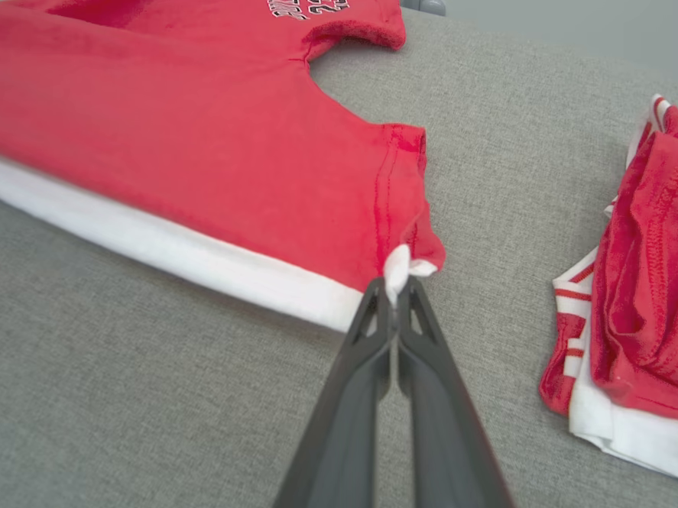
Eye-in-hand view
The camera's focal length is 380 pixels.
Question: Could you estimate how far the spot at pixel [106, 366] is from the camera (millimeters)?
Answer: That's 186 mm.

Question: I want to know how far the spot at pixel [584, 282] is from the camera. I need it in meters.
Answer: About 0.171 m.

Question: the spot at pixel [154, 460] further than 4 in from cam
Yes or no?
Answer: Yes

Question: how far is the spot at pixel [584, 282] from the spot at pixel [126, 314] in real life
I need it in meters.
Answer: ~0.226 m

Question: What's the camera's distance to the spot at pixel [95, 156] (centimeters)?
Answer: Estimated at 21.1 cm.

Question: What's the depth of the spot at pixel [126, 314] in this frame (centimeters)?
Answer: 19.5 cm or so.

